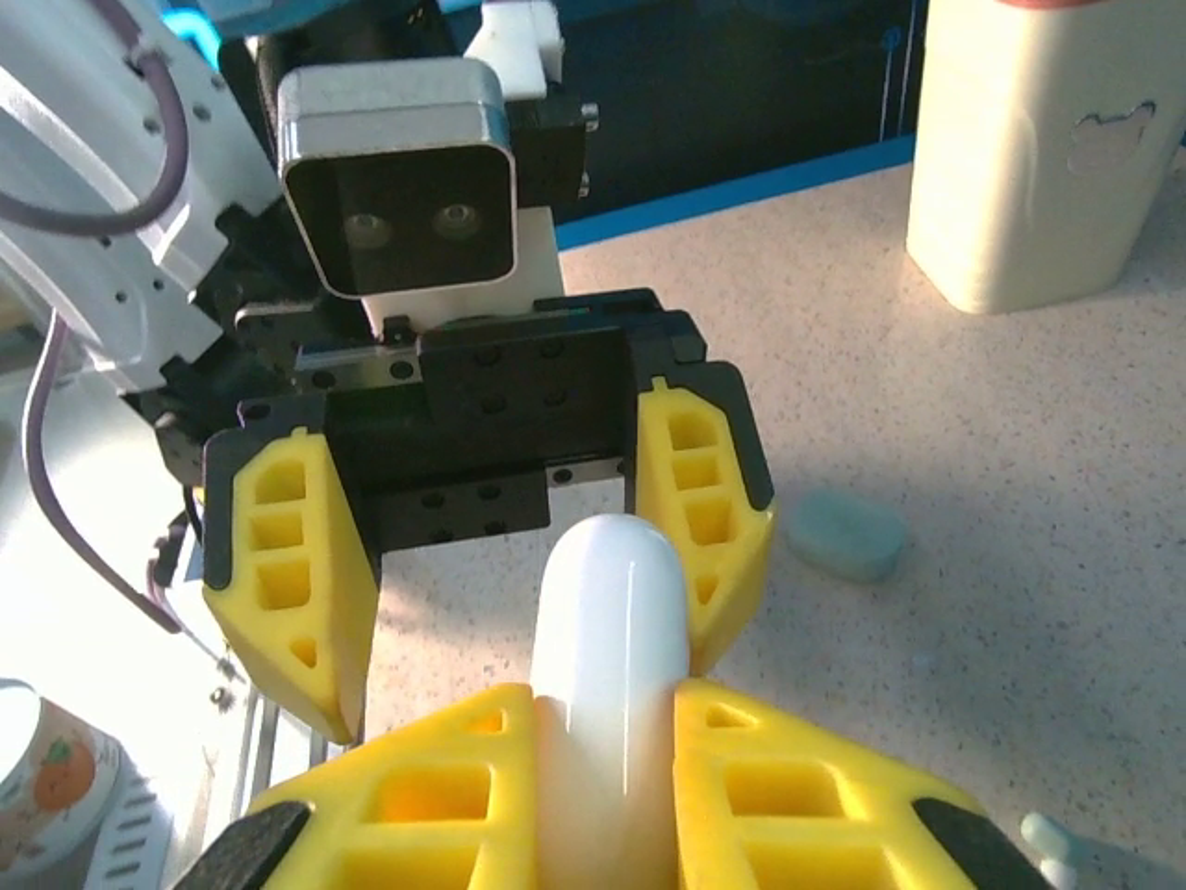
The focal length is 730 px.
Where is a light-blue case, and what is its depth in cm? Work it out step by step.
Position in the image: (844, 534)
Edges: (823, 572), (858, 494)
Apparent size = sqrt((858 - 823)**2 + (572 - 494)**2) = 85 px
Physical size ~ 4.7 cm
Depth = focal length * physical size / apparent size = 730 * 4.7 / 85 = 40.4 cm
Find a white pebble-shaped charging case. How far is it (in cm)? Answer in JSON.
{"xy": [612, 631], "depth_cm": 9.4}
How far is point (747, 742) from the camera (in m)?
0.073
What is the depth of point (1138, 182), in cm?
44.4
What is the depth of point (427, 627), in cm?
41.6
